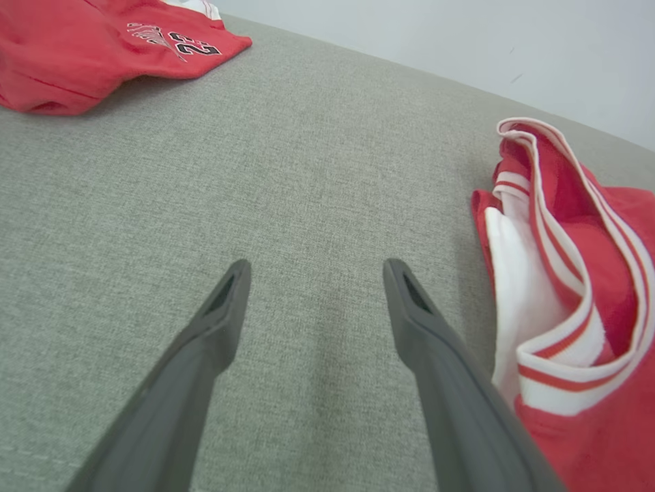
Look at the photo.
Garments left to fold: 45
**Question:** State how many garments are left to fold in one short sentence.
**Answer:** There are 45 garments left to fold.

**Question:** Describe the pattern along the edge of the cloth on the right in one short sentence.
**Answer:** It has a white trim with a red stripe running along it.

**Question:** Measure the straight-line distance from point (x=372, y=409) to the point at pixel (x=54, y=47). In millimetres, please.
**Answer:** 221 mm

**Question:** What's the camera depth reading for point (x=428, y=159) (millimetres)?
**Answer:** 217 mm

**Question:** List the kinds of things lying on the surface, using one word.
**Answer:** Clothes

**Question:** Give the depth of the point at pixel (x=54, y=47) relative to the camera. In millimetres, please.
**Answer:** 151 mm

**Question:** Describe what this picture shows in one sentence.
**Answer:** Two dark gripper fingers reach over a grey-green fabric-like surface with red and white garments lying at the upper left and on the right.

